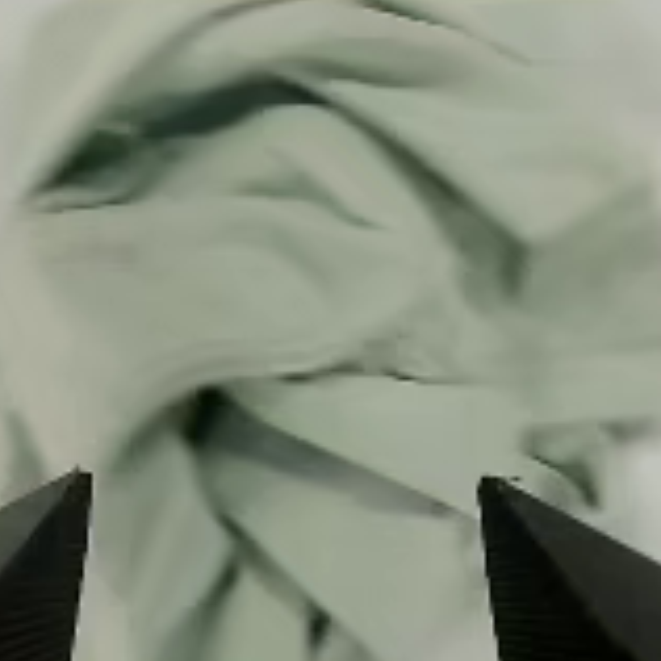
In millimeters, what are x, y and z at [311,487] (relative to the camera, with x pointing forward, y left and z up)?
(289, 5, -45)

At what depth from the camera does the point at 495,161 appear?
0.998ft

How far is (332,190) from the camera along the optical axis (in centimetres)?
29.4

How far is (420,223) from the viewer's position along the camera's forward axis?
0.990 feet

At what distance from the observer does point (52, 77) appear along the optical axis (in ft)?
1.025

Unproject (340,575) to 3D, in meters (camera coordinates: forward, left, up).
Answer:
(0.284, -0.003, -0.070)

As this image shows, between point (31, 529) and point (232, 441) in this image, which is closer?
point (31, 529)

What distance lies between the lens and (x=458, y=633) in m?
0.316

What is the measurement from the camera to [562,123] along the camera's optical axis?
12.24 inches

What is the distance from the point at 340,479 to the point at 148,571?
60 mm

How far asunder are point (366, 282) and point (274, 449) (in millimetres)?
55

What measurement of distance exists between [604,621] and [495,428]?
215 mm

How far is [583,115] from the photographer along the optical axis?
12.21 inches

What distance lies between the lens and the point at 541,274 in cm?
30.9

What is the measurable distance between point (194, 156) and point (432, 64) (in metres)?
0.077

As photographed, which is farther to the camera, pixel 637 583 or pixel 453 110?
pixel 453 110

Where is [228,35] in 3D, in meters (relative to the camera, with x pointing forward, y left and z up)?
(0.296, 0.030, 0.086)

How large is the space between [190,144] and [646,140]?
0.139 meters

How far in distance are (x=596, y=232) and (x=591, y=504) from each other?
84 mm

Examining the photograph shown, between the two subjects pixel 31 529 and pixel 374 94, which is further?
pixel 374 94

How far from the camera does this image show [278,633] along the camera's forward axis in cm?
29.4
